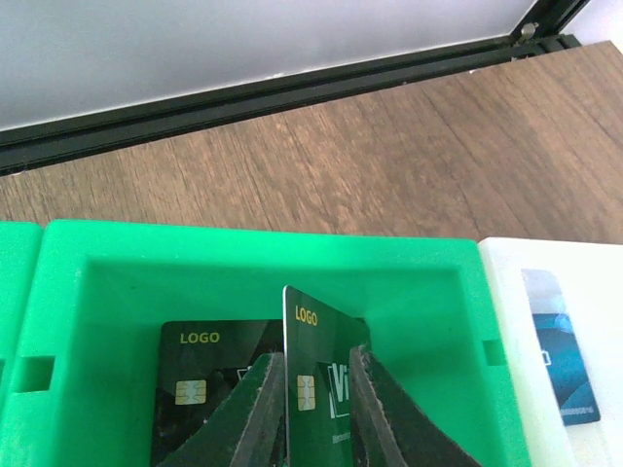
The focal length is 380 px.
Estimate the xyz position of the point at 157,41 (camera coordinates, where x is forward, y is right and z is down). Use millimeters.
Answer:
(225, -94, -116)

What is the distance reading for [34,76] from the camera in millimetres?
208

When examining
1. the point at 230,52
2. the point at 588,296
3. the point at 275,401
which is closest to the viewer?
the point at 275,401

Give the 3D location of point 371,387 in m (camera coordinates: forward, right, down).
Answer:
(0.072, 0.011, 0.029)

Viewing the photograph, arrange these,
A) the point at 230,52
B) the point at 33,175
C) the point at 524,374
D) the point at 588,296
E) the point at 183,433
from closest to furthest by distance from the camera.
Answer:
1. the point at 524,374
2. the point at 183,433
3. the point at 33,175
4. the point at 588,296
5. the point at 230,52

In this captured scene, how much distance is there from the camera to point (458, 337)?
0.11 metres

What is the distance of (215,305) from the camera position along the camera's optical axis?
134mm

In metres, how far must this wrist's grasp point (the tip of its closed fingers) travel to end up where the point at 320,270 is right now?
0.03

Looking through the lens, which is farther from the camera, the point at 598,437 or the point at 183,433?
the point at 598,437

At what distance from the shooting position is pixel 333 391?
119mm

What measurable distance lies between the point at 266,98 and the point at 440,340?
194mm

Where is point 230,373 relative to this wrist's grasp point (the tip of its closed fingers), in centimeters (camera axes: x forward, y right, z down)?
(5.6, -3.4, 1.9)

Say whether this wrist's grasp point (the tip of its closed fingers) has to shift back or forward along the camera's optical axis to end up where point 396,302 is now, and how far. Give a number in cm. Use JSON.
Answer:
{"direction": "forward", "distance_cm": 4.7}

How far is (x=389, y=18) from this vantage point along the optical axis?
0.983 ft

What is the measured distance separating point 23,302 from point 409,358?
0.12 metres

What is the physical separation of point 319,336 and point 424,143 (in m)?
0.17

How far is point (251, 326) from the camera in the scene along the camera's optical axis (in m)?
0.16

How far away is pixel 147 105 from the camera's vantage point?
0.26 metres

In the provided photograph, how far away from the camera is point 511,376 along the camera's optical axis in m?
0.10

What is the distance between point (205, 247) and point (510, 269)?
0.299 feet

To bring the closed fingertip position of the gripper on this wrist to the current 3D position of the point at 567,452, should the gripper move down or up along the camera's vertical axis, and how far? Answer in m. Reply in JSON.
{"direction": "down", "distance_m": 0.021}

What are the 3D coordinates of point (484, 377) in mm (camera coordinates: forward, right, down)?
(103, 46, 38)

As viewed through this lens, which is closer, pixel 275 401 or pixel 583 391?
pixel 275 401

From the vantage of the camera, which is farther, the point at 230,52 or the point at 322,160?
the point at 230,52

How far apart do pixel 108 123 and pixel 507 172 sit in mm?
261

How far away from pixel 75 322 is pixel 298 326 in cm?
5.4

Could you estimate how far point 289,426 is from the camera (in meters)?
0.09
